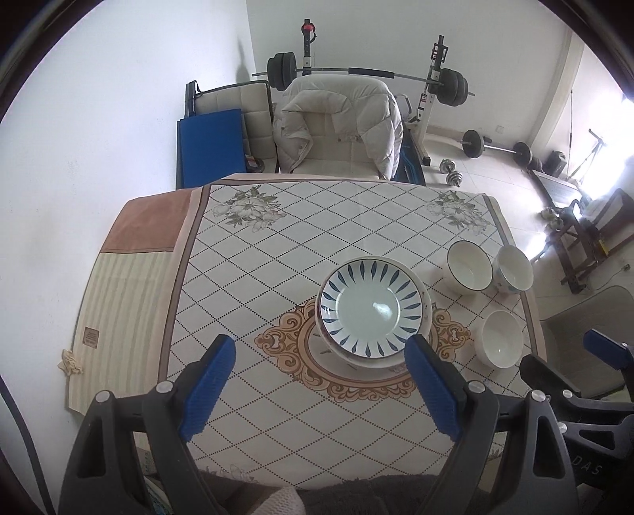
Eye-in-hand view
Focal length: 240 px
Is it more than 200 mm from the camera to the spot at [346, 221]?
yes

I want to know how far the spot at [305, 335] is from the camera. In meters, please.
It's about 0.414 m away.

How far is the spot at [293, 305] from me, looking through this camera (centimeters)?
The depth is 44.2 cm.

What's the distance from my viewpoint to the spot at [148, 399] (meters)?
Somewhere near 0.065 m.

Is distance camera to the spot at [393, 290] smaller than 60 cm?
yes

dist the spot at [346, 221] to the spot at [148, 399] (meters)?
~0.508 m

